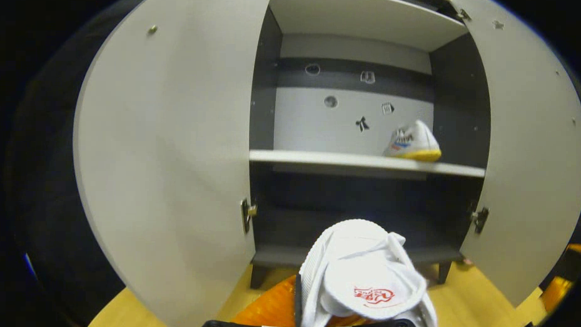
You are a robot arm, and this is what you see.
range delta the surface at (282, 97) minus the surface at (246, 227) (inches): 10
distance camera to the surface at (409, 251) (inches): 12
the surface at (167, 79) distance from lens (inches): 5
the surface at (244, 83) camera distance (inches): 11
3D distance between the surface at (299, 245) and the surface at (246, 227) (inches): 5
